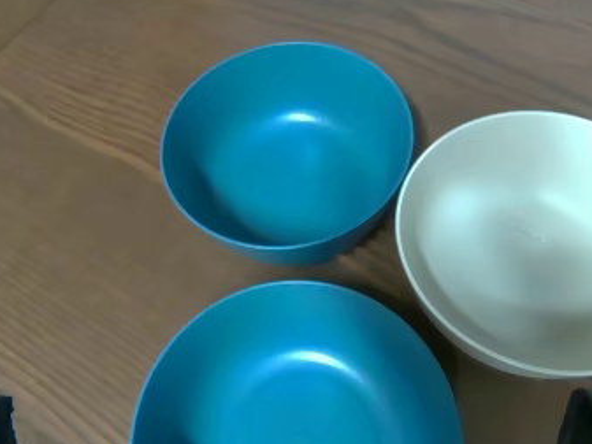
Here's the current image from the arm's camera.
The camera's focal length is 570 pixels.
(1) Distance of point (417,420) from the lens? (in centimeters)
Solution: 32 cm
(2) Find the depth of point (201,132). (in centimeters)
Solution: 43 cm
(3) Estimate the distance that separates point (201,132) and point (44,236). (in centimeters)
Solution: 15 cm
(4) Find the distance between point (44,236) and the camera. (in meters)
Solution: 0.43 m
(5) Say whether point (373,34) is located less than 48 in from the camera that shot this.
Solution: yes
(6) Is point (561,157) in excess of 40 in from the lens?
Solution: no
